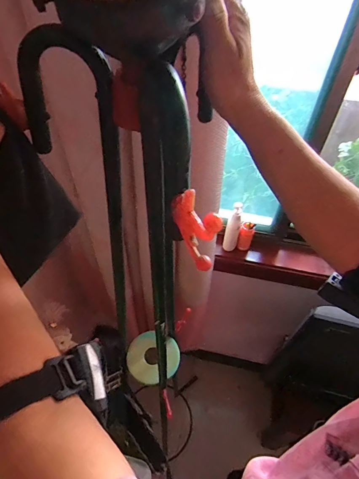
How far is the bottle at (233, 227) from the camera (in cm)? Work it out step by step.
Opposite edges: (239, 202), (227, 252)
Real size ~ 18.0 cm
Size in pixels = sqrt((239 - 227)**2 + (252 - 202)**2) = 51 px
Focal length ~ 310 px
Depth = focal length * real size / size in pixels = 310 * 18.0 / 51 = 109.4 cm
